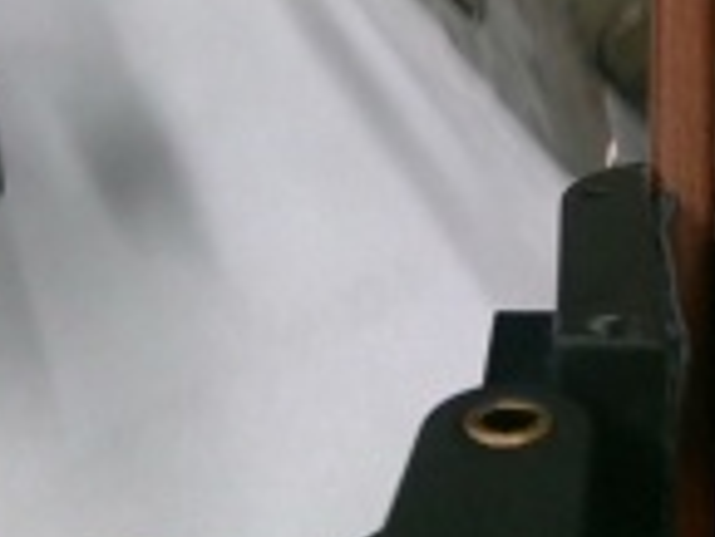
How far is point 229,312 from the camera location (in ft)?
0.874

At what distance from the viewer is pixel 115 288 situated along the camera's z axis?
282mm

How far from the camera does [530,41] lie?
0.220 metres

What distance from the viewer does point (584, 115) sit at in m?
0.227

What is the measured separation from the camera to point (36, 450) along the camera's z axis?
263mm

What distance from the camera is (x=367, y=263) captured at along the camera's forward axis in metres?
0.261

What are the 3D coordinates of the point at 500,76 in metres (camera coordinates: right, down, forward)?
(0.035, -0.047, 0.261)

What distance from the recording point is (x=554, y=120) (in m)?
0.239

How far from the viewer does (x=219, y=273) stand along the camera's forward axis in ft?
0.900

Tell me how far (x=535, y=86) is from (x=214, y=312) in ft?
0.308

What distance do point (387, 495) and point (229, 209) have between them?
0.093 metres

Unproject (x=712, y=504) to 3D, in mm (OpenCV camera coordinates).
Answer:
(28, 19, 83)

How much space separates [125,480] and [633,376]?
195mm

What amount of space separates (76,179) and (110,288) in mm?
41

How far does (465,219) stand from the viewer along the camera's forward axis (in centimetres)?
25.8

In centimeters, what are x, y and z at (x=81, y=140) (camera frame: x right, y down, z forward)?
(-7.4, -3.6, 31.6)

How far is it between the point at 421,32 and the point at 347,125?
36 millimetres
